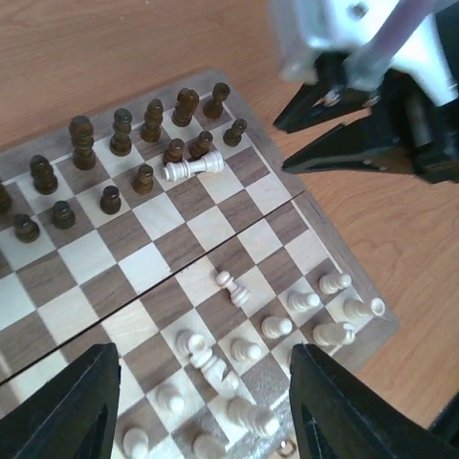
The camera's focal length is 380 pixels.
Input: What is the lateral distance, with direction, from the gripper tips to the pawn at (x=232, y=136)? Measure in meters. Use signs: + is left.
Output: -0.023
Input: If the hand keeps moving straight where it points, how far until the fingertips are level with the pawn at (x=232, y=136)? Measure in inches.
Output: 9.7
